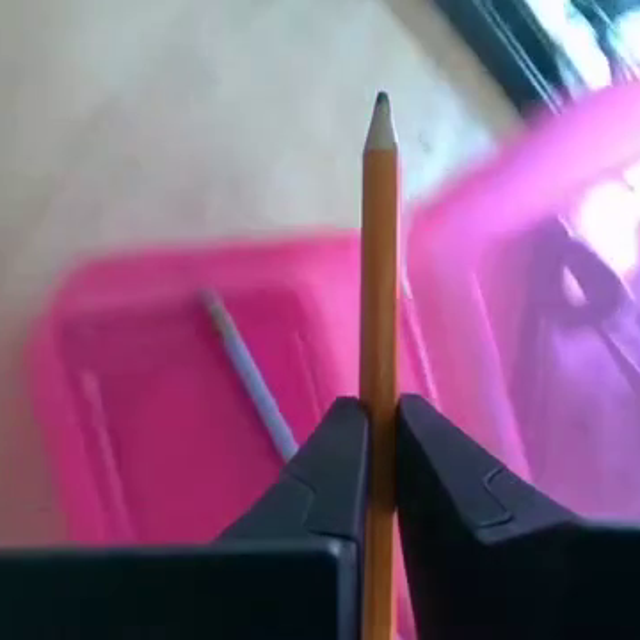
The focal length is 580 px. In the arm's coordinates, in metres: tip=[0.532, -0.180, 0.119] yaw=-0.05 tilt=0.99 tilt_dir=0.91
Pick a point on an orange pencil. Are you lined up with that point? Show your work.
Orange pencil: at (381, 267)
Spot straight below the gripper: (131, 475)
Offset right in the image ≈ -0.014 m (as if seen from straight overhead; perspective puts the point's pixel right of the landing spot)
Offset up in the image ≈ 0.021 m
Image right, in the arm's axes = (cos(yaw), sin(yaw)) = (cos(-0.05), sin(-0.05)) = (0.999, -0.050)
Image up, in the arm's axes = (-sin(yaw), cos(yaw)) = (0.050, 0.999)
Move = offset right * image right + offset up * image up = -0.014 * (0.999, -0.050) + 0.021 * (0.050, 0.999) = (-0.013, 0.022) m
Target = tip + move = (0.532, -0.180) + (-0.013, 0.022) = (0.519, -0.158) m
Distance to move = sqrt((-0.013)^2 + 0.022^2) = 0.026 m
Lined up (within 0.02 m)? 0.026 >= 0.02, so no
